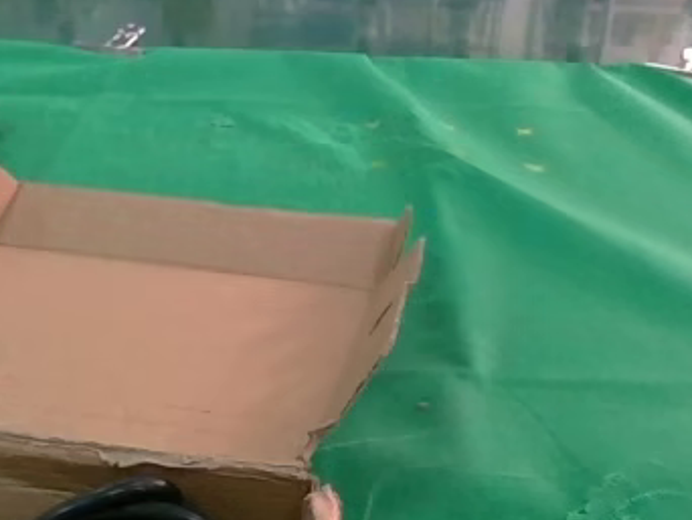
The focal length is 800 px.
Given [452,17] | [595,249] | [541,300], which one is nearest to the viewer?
[541,300]

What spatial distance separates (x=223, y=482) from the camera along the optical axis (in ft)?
0.877

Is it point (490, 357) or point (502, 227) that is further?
point (502, 227)

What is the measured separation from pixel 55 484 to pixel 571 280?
277mm

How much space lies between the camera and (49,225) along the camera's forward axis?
0.452 meters

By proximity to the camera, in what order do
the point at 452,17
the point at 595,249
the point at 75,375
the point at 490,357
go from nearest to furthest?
1. the point at 75,375
2. the point at 490,357
3. the point at 595,249
4. the point at 452,17

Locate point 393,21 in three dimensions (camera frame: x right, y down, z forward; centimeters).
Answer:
(17.2, -87.4, 289.3)

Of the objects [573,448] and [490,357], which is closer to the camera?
[573,448]

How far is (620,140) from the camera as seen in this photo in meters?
0.571

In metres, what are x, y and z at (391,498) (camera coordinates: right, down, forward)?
(0.017, 0.093, 0.310)

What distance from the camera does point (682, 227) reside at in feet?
1.559

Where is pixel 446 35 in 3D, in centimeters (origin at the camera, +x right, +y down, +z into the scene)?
(34.9, -78.7, 278.0)

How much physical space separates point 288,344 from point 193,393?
0.057 m

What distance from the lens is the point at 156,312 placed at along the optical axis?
38.1cm

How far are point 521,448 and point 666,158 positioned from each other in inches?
11.74

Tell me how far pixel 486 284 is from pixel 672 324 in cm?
9.3

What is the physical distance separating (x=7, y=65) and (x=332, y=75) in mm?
289

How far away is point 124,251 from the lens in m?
0.437

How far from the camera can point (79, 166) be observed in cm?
52.9

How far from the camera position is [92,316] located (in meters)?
0.372

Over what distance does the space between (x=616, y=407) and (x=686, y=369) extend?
0.047 meters

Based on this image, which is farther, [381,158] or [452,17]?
[452,17]

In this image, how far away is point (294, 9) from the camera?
3.001 m
